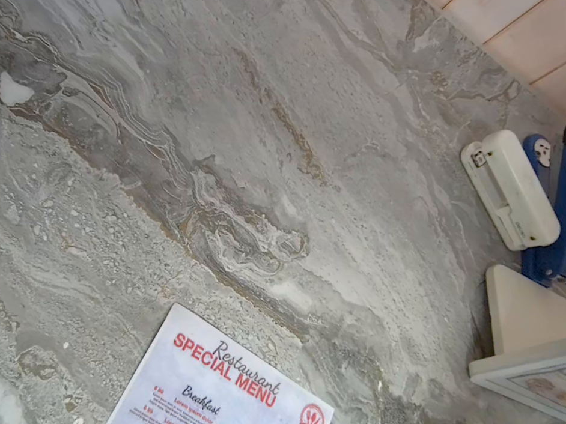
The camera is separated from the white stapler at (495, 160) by 35.6 centimeters.
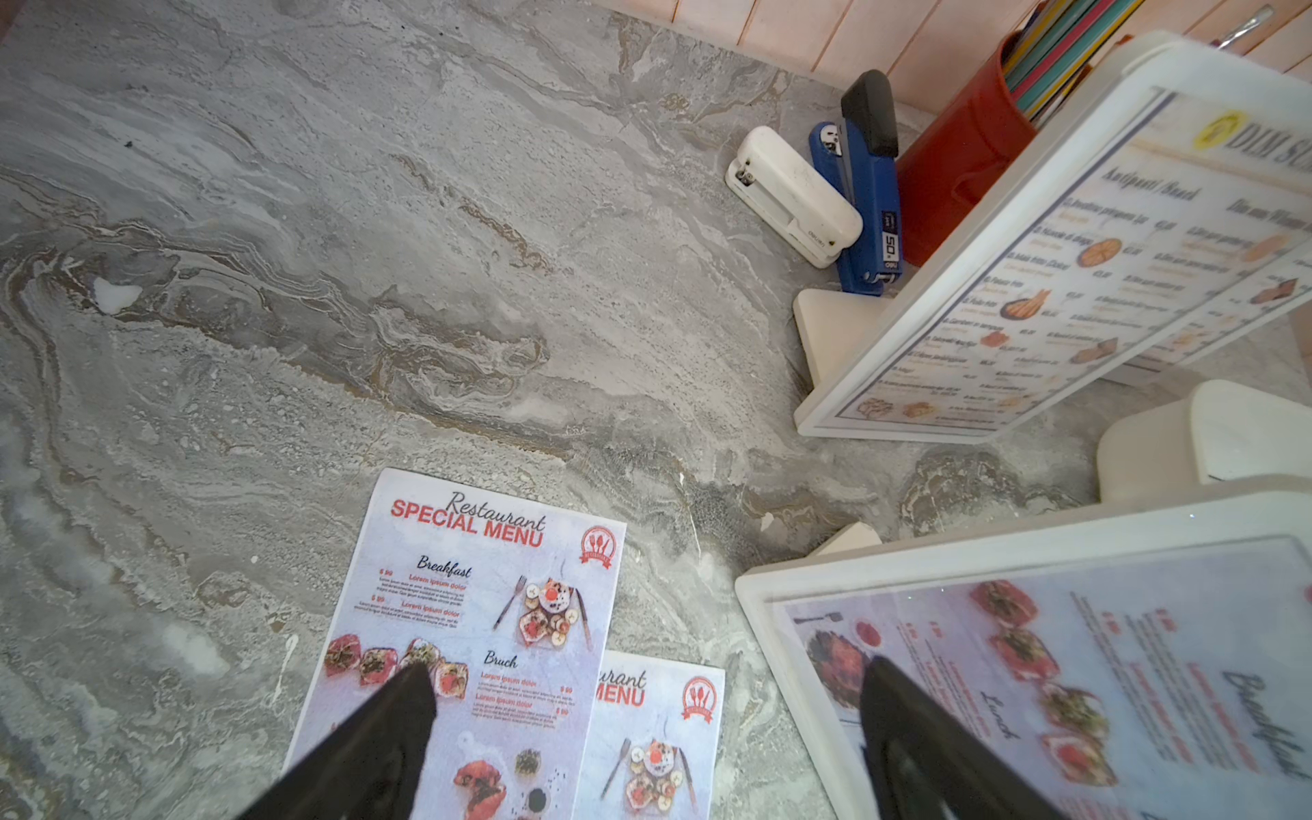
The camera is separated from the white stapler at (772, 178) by 32.5 centimeters.
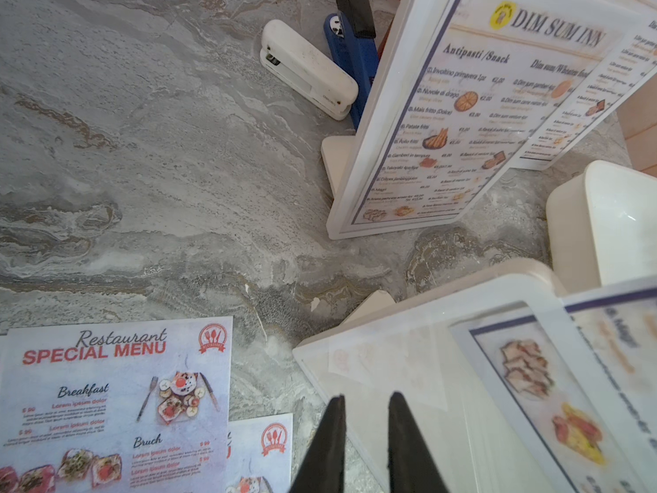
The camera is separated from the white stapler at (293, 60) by 29.0 centimeters.
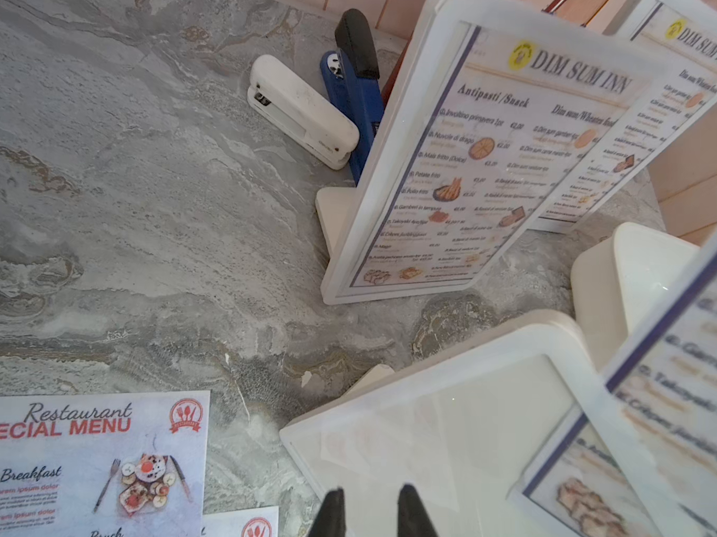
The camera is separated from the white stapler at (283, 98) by 30.4 centimeters.
